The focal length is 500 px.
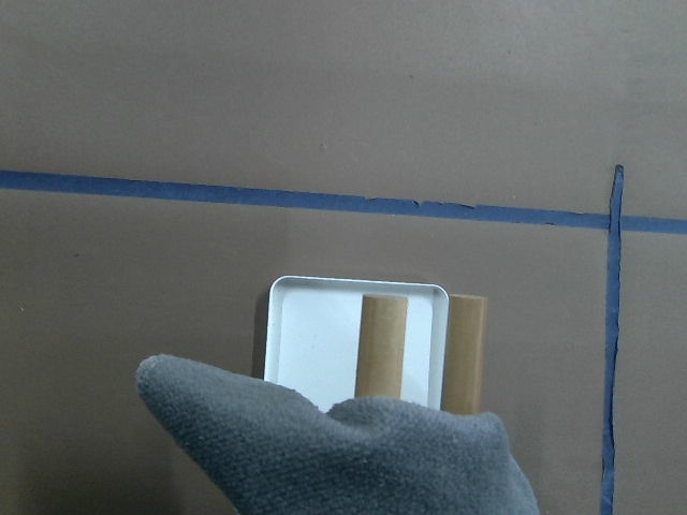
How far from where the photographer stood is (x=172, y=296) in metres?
0.285

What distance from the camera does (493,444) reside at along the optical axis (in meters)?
0.138

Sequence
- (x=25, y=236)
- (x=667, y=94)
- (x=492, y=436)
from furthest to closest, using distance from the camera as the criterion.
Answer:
(x=667, y=94), (x=25, y=236), (x=492, y=436)

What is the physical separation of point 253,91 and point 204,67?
31 millimetres

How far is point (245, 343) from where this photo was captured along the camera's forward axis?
0.290m

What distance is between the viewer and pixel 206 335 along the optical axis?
11.30 inches

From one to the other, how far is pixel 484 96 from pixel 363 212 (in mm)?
109

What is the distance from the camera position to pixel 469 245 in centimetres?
31.3

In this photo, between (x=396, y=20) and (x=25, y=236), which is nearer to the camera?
(x=25, y=236)

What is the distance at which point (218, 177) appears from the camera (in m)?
0.290

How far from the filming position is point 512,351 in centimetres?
31.6

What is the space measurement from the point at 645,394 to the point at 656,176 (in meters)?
0.146

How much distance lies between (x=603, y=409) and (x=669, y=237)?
12.3cm

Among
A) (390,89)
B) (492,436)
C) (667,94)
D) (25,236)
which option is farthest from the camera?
(667,94)

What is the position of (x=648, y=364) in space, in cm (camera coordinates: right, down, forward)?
(20.2, 6.9, 33.1)

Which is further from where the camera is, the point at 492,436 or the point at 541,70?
the point at 541,70

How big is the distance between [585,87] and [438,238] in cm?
14.3

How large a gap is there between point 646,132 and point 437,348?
0.668 ft

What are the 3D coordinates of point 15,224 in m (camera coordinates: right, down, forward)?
(-0.180, -0.020, 0.273)

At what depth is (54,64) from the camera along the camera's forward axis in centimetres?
27.8

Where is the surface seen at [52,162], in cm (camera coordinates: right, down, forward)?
(-16.2, -5.4, 27.6)

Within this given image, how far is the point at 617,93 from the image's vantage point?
1.085 ft

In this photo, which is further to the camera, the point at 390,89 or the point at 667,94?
the point at 667,94
